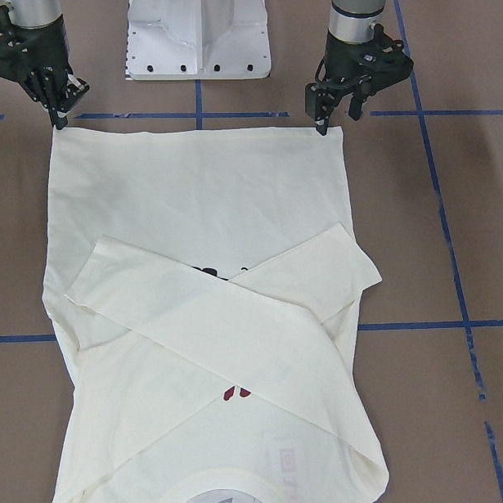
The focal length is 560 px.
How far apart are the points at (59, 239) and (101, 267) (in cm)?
8.4
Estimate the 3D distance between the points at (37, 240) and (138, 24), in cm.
46.2
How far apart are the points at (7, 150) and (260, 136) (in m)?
0.430
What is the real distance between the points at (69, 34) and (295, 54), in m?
0.428
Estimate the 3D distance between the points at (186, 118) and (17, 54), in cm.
33.6
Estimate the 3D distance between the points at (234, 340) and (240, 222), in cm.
20.0
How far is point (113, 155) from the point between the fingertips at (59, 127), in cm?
9.7
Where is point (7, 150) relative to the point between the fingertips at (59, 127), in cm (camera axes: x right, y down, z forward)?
-10.3, 2.7, 4.9
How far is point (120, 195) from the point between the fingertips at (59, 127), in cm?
14.4
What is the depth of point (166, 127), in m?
0.983
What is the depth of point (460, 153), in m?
0.997
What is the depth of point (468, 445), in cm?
78.3
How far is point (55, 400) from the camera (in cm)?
78.5
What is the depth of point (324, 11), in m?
1.123
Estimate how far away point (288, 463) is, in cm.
75.7
